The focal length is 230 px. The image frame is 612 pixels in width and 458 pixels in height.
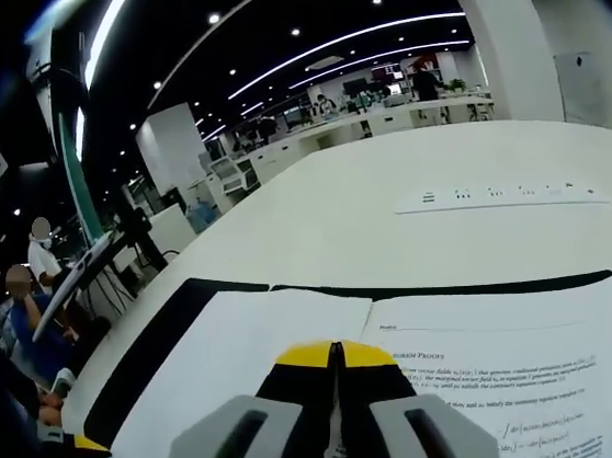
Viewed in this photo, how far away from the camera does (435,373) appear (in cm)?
8.6

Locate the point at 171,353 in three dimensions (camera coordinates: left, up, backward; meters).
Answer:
(0.146, -0.126, -0.189)

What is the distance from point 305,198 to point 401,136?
0.458m

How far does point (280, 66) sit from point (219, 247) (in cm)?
540.6

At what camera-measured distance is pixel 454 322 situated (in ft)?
0.341

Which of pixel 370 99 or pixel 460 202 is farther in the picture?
pixel 370 99

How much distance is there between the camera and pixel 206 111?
4.970 metres

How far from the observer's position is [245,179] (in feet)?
9.673

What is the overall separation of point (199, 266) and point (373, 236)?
0.288 metres

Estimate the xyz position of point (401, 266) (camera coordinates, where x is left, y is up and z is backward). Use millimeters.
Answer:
(-79, -31, -177)

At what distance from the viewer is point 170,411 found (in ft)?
0.397

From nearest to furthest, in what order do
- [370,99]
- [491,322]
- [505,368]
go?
[505,368] → [491,322] → [370,99]

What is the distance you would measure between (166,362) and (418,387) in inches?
9.15

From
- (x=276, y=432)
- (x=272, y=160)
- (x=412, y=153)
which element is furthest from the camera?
(x=272, y=160)

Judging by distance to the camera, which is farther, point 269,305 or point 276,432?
point 269,305

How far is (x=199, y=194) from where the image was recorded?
3.947 meters

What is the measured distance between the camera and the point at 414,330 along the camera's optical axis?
0.376 ft

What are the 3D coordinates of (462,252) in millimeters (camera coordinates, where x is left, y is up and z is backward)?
(-128, -18, -159)

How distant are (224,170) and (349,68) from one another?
4.469 m

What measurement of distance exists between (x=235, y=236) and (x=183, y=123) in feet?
15.939

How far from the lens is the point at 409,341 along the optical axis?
11.0 cm

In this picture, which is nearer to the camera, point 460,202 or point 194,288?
point 460,202

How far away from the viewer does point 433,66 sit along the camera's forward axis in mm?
4473
